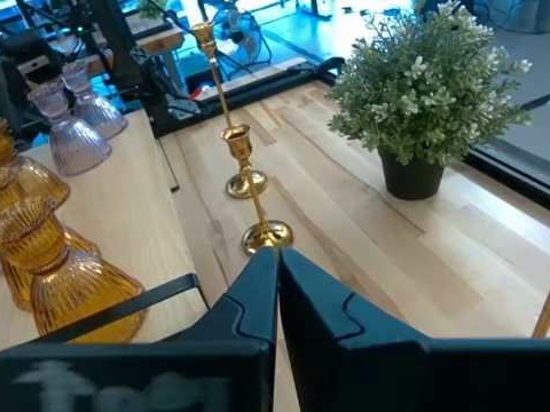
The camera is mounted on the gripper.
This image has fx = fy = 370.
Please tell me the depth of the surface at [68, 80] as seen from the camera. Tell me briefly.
Around 43.0 centimetres.
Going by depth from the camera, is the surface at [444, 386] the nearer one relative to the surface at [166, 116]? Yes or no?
yes
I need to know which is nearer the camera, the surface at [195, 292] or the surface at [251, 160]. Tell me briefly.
I'd say the surface at [195, 292].
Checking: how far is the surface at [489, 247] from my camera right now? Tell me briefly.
About 41.0 centimetres.
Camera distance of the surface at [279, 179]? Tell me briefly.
Roughly 58.5 centimetres.
